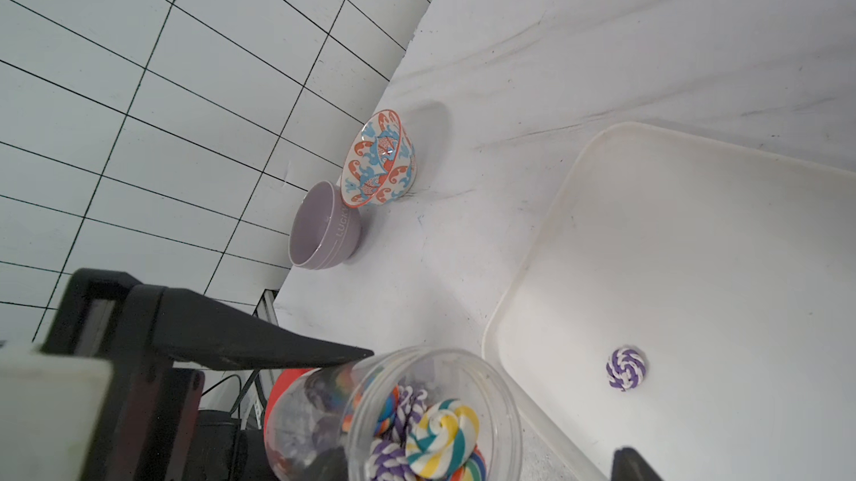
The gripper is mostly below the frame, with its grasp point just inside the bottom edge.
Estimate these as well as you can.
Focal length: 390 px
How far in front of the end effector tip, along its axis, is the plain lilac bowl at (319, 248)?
Approx. 36.1 cm.

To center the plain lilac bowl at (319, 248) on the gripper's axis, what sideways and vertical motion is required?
19.8 cm to the left and 12.2 cm down.

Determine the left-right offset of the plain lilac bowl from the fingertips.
19.8 cm to the left.

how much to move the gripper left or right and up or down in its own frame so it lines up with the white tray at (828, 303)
18.2 cm to the right and 2.6 cm down.

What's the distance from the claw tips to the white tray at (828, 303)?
Approx. 21.3 cm.

